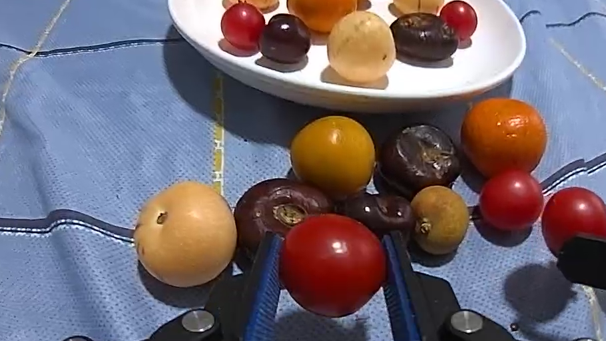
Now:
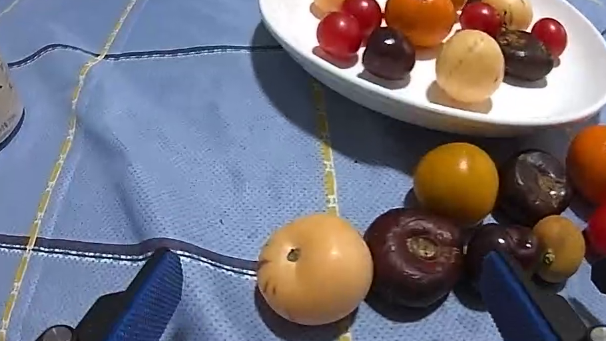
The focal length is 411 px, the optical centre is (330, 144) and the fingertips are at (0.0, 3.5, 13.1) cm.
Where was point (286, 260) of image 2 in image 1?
[155, 223]
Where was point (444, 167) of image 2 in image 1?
[316, 139]
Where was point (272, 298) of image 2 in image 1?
[144, 259]
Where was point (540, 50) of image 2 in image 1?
[443, 30]
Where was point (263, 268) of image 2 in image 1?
[137, 232]
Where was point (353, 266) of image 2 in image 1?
[213, 228]
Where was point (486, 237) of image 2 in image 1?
[354, 205]
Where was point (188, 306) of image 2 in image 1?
[78, 268]
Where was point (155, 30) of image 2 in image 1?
[83, 28]
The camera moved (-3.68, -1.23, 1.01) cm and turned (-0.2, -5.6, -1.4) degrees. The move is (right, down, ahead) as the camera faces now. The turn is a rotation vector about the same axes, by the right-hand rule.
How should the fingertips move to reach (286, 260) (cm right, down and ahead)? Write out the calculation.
Same point in image 1: (155, 223)
Lens distortion: too large to triangulate
Estimated depth ~ 13.3 cm
Right of the camera ~ -1.5 cm
Down from the camera ~ 3.9 cm
Offset = (right, down, depth) - fingertips = (-1.5, 3.9, 13.3) - (0.0, 3.5, 13.1) = (-1.5, 0.4, 0.2) cm
Would closing now pinch that exact spot? yes
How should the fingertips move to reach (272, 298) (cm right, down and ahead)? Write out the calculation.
Same point in image 1: (144, 259)
Lens distortion: too large to triangulate
Estimated depth ~ 13.2 cm
Right of the camera ~ -2.0 cm
Down from the camera ~ 5.3 cm
Offset = (right, down, depth) - fingertips = (-2.0, 5.3, 13.2) - (0.0, 3.5, 13.1) = (-2.0, 1.8, 0.1) cm
Would closing now pinch that exact spot? maybe
